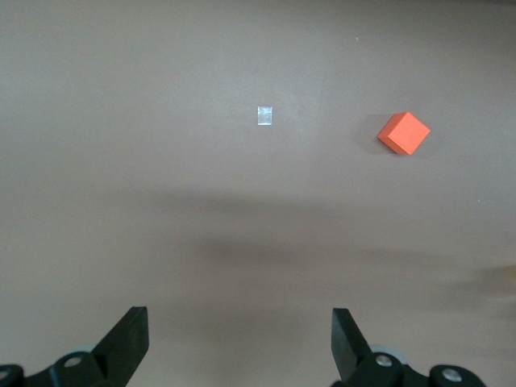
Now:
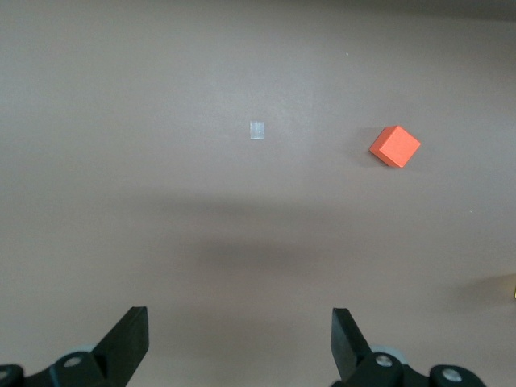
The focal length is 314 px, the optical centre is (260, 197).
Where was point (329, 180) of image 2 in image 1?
[336, 167]
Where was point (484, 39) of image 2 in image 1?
[498, 24]
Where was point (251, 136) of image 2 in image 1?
[259, 121]
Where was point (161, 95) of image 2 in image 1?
[168, 79]
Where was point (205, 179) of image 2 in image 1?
[212, 164]
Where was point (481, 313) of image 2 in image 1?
[486, 302]
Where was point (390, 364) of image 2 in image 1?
on the gripper
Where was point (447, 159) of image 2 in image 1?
[455, 147]
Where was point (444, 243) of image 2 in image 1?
[451, 232]
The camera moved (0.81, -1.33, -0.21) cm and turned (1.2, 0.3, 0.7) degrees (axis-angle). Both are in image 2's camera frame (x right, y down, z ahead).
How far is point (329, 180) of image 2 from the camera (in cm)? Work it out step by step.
Same point in image 1: (336, 167)
Lens distortion: small
Corrected for the turn = (336, 167) rotated by (-1.2, -0.3, -0.7) degrees = (334, 173)
Parallax in y = 173 - 180 = -7 px, too small to triangulate
Estimated depth ≈ 55.1 cm
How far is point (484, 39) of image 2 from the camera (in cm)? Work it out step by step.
Same point in image 1: (498, 24)
Lens distortion: small
Corrected for the turn = (498, 24) rotated by (-1.2, -0.3, -0.7) degrees = (491, 30)
Parallax in y = 30 - 39 = -9 px, too small to triangulate
Estimated depth ≈ 52.0 cm
